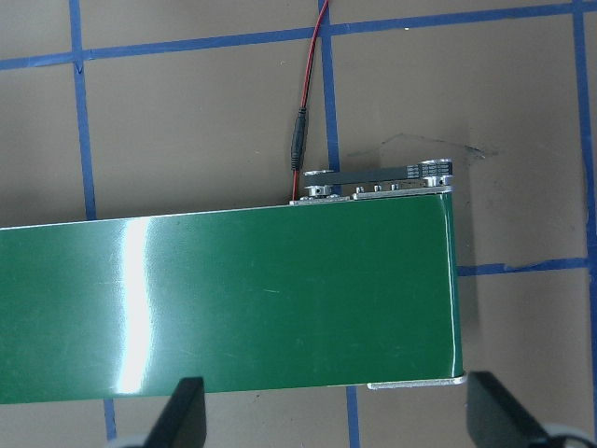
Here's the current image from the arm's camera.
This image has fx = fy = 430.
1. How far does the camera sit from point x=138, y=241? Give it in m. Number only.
0.363
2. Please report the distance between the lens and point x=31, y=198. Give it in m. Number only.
0.428
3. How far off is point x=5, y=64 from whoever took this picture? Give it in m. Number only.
0.423
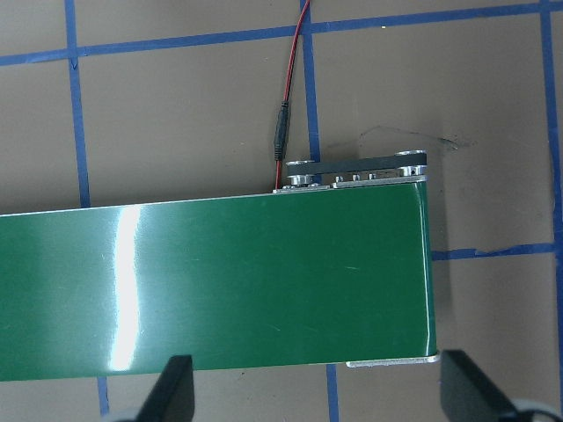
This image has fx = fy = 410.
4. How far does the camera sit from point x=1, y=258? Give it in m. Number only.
0.365
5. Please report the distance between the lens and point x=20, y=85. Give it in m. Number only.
0.422
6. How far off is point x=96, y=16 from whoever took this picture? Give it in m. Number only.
0.416
